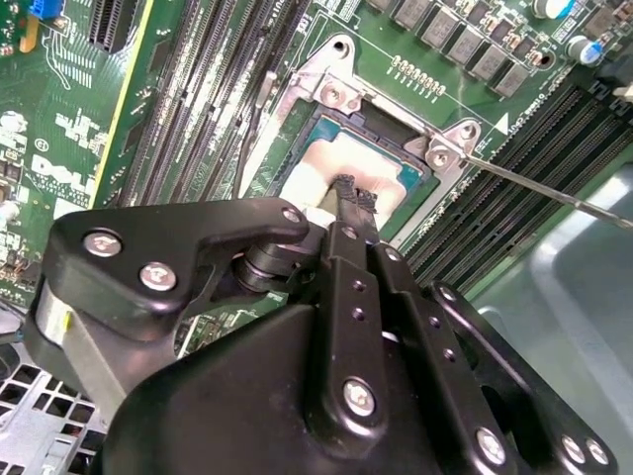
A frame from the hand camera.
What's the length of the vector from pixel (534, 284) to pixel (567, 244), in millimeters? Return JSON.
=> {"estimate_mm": 21}
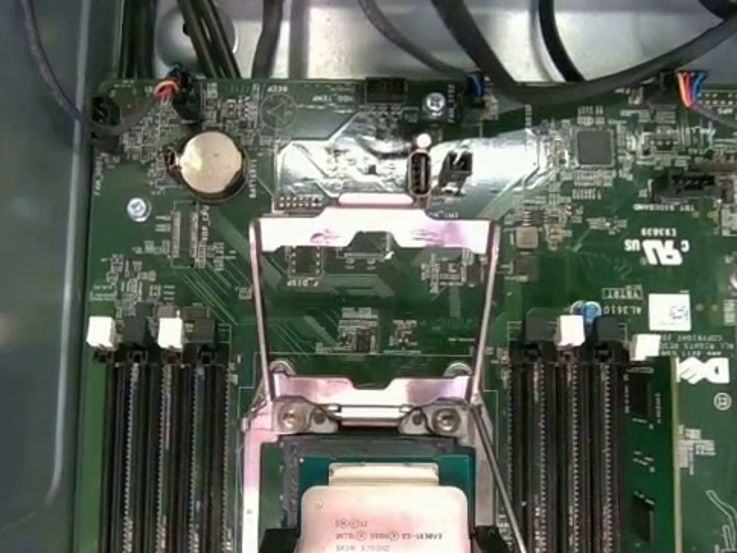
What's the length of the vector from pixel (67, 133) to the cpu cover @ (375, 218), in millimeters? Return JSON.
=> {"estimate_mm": 105}
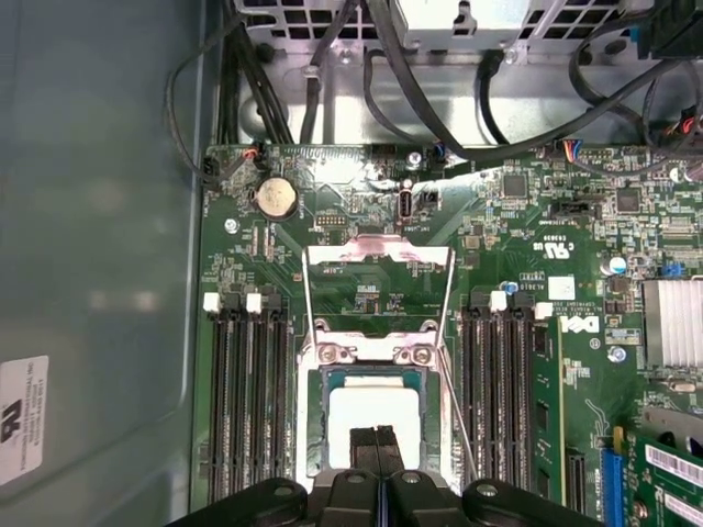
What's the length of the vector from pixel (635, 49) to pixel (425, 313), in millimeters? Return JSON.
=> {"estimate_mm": 193}
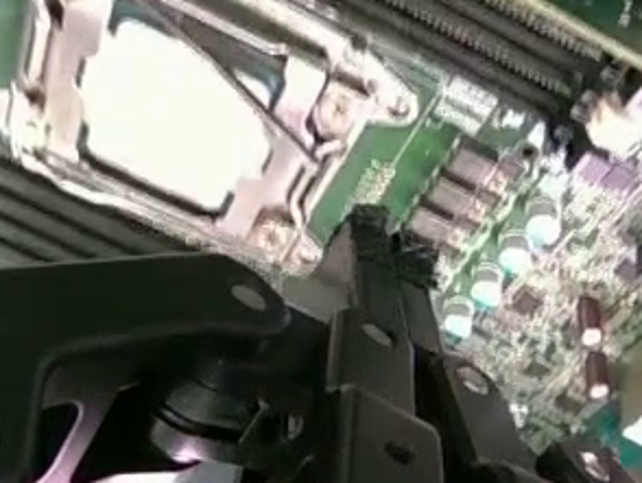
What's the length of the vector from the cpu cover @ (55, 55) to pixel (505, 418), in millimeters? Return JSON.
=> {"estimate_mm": 147}
